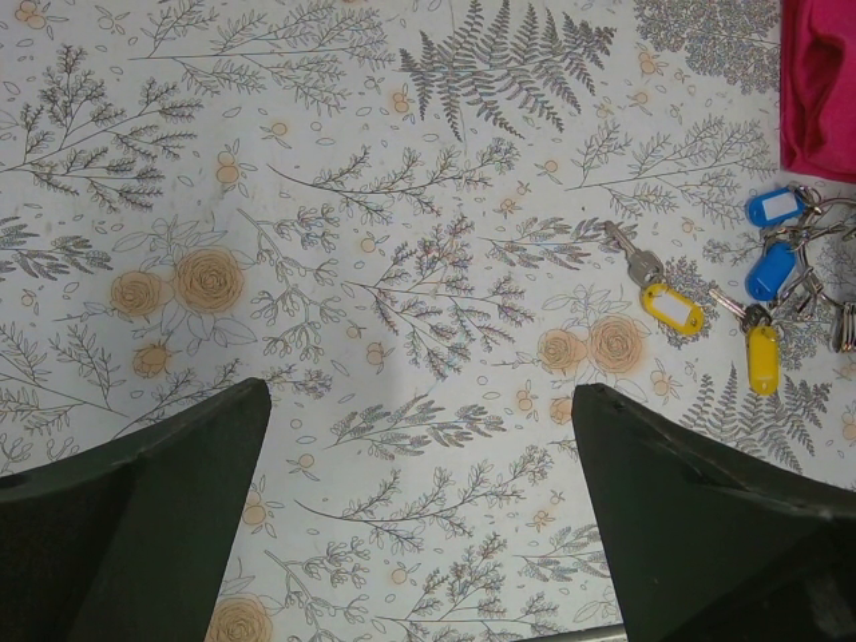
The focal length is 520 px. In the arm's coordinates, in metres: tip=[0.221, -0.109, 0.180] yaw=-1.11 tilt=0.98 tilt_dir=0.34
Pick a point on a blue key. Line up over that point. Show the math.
Blue key: pixel (777, 264)
Where the gripper would land: (371, 385)
Gap right in the image ≈ 0.287 m
Gap up in the image ≈ 0.085 m
Image right, in the arm's axes = (cos(yaw), sin(yaw)) = (cos(-1.11), sin(-1.11)) = (0.445, -0.896)
Image up, in the arm's axes = (-sin(yaw), cos(yaw)) = (0.896, 0.445)
Move = gap right · image right + gap up · image up = 0.287 · (0.445, -0.896) + 0.085 · (0.896, 0.445) = (0.204, -0.219) m
Goal = tip + move = (0.221, -0.109) + (0.204, -0.219) = (0.425, -0.328) m
Distance to move = √(0.204² + (-0.219)²) = 0.299 m
Lined up before moving (within 0.02 m)? 0.299 ≥ 0.02, so no
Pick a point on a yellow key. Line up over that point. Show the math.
Yellow key: pixel (664, 304)
Where the gripper would land: (371, 385)
Gap right in the image ≈ 0.196 m
Gap up in the image ≈ 0.055 m
Image right, in the arm's axes = (cos(yaw), sin(yaw)) = (cos(-1.11), sin(-1.11)) = (0.445, -0.896)
Image up, in the arm's axes = (-sin(yaw), cos(yaw)) = (0.896, 0.445)
Move = gap right · image right + gap up · image up = 0.196 · (0.445, -0.896) + 0.055 · (0.896, 0.445) = (0.137, -0.151) m
Goal = tip + move = (0.221, -0.109) + (0.137, -0.151) = (0.358, -0.260) m
Distance to move = √(0.137² + (-0.151)²) = 0.204 m
Lined up before moving (within 0.02 m)? 0.204 ≥ 0.02, so no
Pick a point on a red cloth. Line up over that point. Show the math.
Red cloth: pixel (819, 27)
Where the gripper would land: (371, 385)
Gap right in the image ≈ 0.316 m
Gap up in the image ≈ 0.257 m
Image right, in the arm's axes = (cos(yaw), sin(yaw)) = (cos(-1.11), sin(-1.11)) = (0.445, -0.896)
Image up, in the arm's axes = (-sin(yaw), cos(yaw)) = (0.896, 0.445)
Move = gap right · image right + gap up · image up = 0.316 · (0.445, -0.896) + 0.257 · (0.896, 0.445) = (0.371, -0.169) m
Goal = tip + move = (0.221, -0.109) + (0.371, -0.169) = (0.592, -0.278) m
Distance to move = √(0.371² + (-0.169)²) = 0.408 m
Lined up before moving (within 0.02 m)? 0.408 ≥ 0.02, so no
